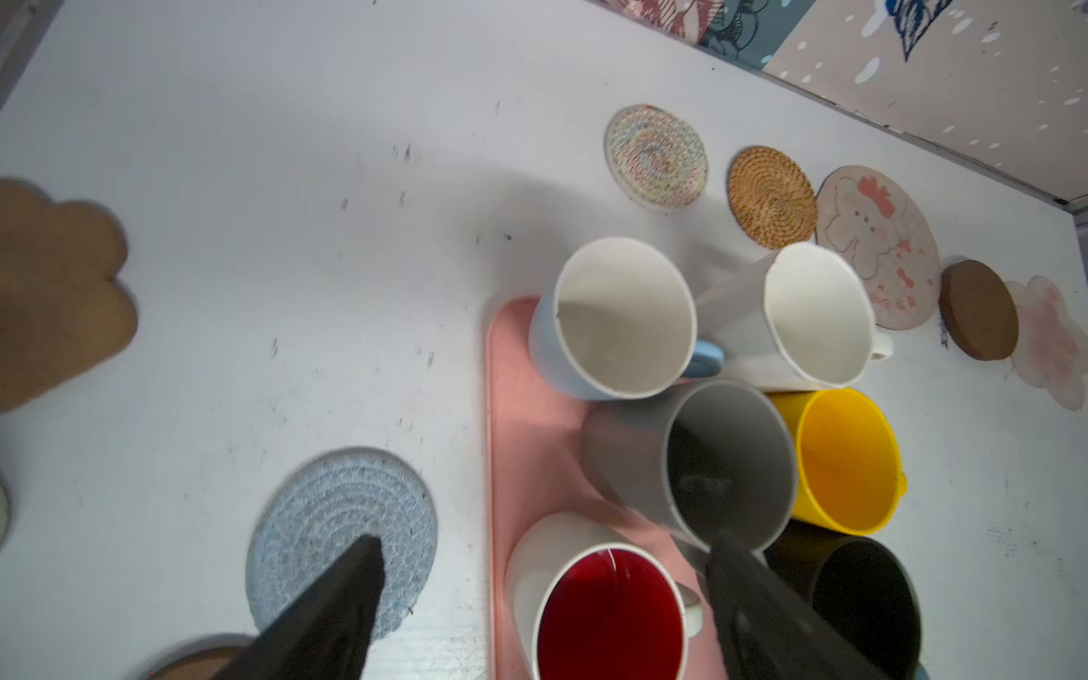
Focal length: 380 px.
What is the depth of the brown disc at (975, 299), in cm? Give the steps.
Real span ≈ 11.1 cm
Endpoints: (968, 259), (987, 361)
Span in pixels = √((987 - 968)² + (361 - 259)²) = 104 px
Depth = focal length × real span / span in pixels = 380 × 11.1 / 104 = 40.6 cm
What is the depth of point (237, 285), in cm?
25.1
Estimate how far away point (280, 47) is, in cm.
29.0
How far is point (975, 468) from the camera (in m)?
0.394
